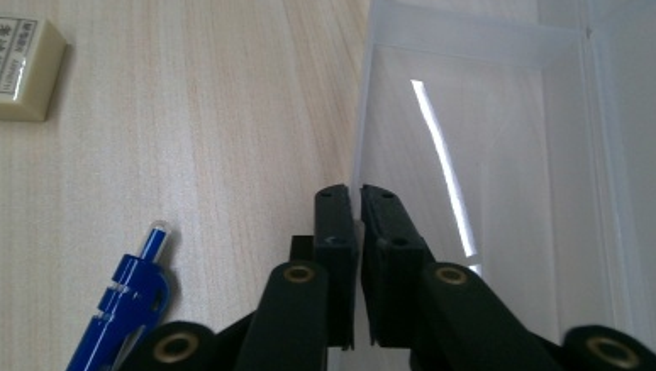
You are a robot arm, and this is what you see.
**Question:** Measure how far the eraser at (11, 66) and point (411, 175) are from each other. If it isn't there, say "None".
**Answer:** 0.130 m

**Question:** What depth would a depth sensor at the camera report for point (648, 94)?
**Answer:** 0.142 m

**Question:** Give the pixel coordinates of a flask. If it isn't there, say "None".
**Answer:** None

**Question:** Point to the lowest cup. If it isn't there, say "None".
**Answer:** None

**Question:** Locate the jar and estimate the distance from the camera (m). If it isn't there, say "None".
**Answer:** None

